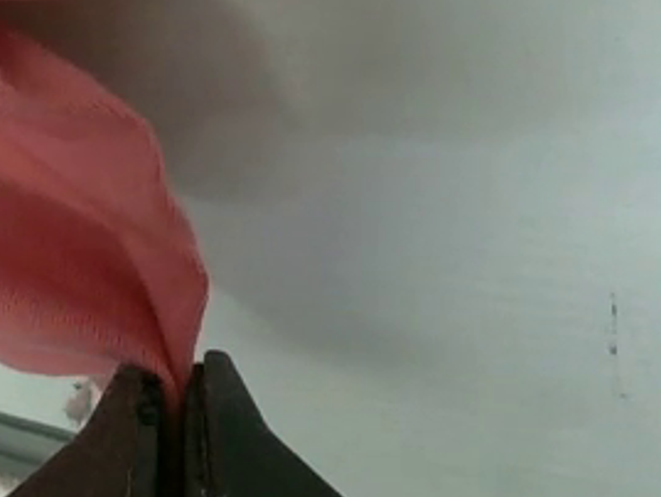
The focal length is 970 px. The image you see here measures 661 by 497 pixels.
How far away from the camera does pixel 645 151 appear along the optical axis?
160 mm

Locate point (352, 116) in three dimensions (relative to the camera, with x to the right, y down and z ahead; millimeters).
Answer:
(4, -23, 170)

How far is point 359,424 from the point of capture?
21.7 cm

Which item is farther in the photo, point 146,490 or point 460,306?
point 460,306

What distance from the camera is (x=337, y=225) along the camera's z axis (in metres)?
0.186

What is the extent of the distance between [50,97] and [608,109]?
8.8 centimetres

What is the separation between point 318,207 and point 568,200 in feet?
0.145

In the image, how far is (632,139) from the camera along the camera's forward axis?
160 mm

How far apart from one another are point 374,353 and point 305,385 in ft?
0.067

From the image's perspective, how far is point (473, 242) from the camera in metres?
0.179

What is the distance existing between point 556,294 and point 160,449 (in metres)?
0.096

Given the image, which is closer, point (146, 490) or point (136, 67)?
point (146, 490)

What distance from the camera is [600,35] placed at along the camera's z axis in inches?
5.96

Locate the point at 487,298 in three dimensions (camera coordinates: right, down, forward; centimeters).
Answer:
(2.8, 0.9, 18.6)

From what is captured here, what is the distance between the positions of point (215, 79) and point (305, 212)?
0.102 feet

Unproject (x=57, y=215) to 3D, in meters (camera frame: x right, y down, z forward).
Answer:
(-0.048, -0.006, 0.169)

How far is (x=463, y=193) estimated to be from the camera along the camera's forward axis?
0.174 metres

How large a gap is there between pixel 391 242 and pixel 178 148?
0.044 m

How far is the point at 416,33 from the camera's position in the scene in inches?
6.23

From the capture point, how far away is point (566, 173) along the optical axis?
0.166m
